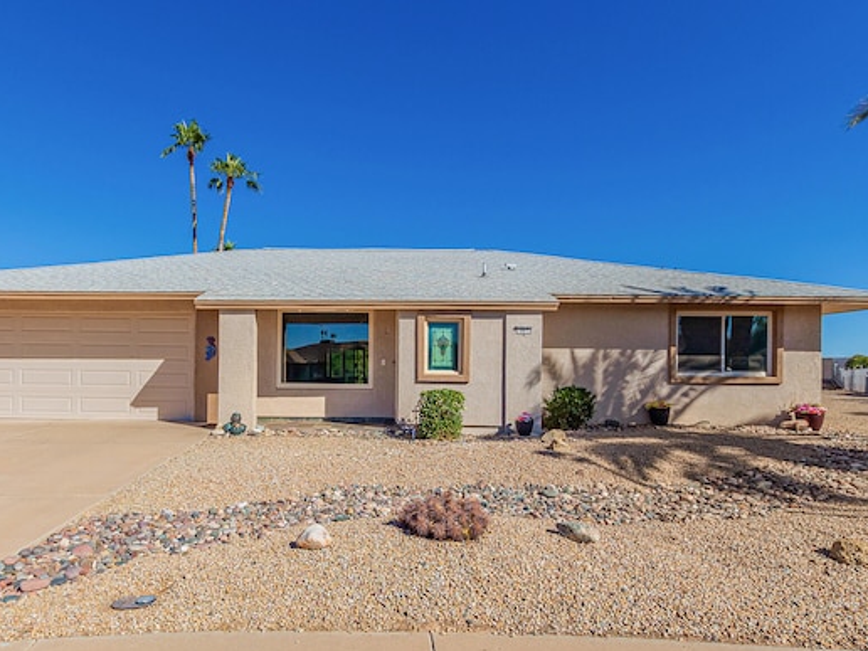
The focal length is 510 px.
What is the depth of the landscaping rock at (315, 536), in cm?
439.8
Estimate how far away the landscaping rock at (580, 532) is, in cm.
459.4
